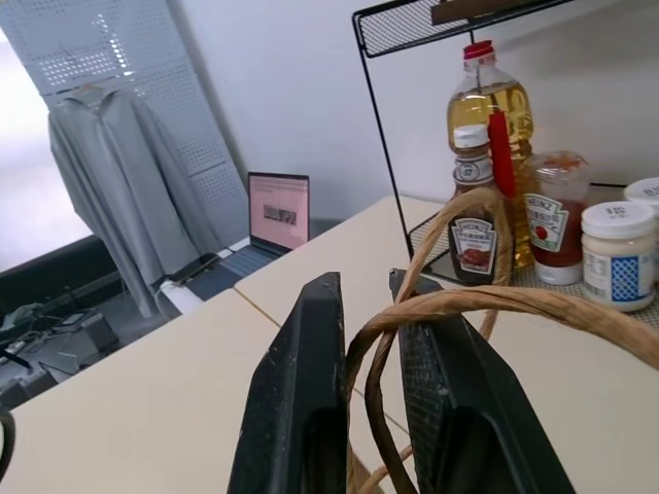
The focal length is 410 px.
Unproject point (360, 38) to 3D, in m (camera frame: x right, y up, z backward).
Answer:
(0.041, 0.230, -0.449)

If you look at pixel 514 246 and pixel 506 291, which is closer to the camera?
pixel 506 291

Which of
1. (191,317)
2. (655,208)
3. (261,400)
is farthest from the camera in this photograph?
(191,317)

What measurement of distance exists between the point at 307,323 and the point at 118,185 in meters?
1.41

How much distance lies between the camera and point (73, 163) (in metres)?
1.25

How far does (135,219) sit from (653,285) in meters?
1.36

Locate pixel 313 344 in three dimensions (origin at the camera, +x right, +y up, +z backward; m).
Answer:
(-0.002, -0.017, -0.068)

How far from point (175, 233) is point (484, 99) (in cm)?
120.8

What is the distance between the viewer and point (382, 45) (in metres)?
0.45

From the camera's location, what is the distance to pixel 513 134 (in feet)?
1.53

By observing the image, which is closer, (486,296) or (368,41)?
(486,296)

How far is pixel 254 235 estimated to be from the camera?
1.30 m

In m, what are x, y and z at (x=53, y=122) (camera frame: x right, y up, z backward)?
(-0.834, 0.376, -1.233)

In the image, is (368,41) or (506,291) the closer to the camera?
(506,291)

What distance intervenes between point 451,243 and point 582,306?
0.47 meters

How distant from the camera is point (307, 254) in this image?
0.77 metres

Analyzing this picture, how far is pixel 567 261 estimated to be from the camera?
0.45 m

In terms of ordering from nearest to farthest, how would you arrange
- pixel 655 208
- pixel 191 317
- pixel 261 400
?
1. pixel 261 400
2. pixel 655 208
3. pixel 191 317

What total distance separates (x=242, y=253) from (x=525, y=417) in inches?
49.17

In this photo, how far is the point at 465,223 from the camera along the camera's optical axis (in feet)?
1.60

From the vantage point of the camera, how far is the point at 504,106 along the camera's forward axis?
1.511ft

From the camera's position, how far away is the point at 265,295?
67.4 centimetres

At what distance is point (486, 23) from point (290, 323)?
43.7 centimetres
